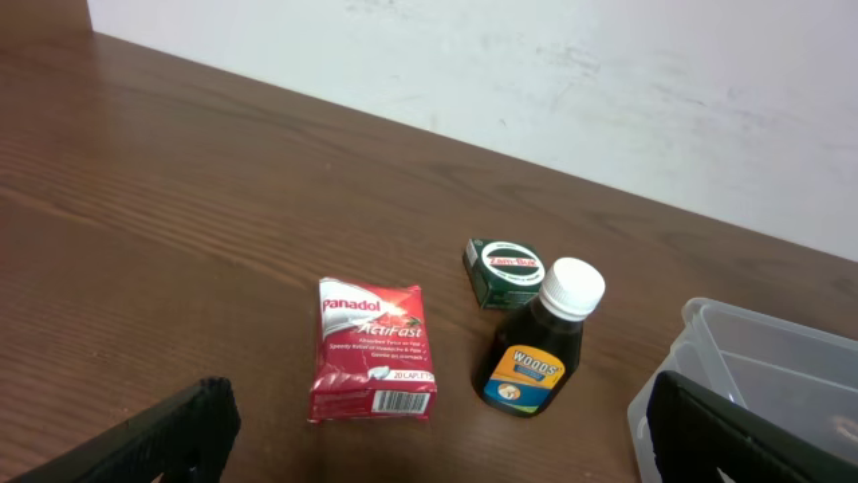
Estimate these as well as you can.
Tell me how far into the scene the small green box sits, measured from the camera. Give it in cm. Answer in JSON.
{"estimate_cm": 35.9}
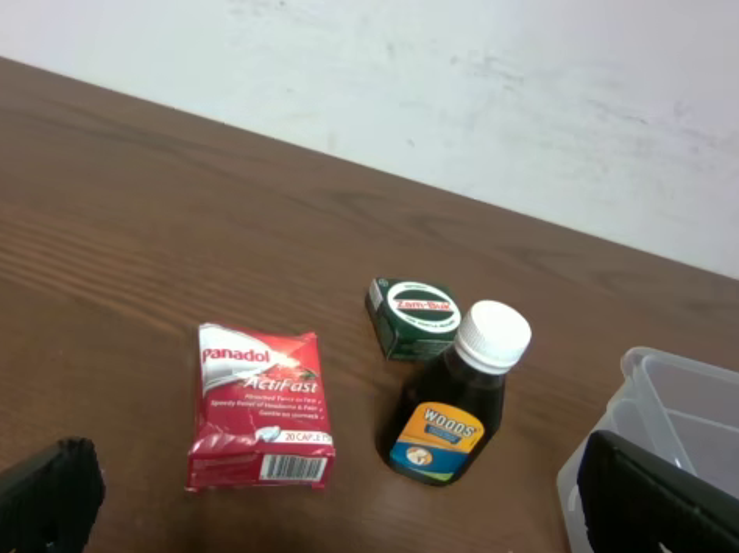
Tell me how far into the scene the white cap sits, measured from the camera. Give it in cm. Answer in JSON.
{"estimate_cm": 22.3}
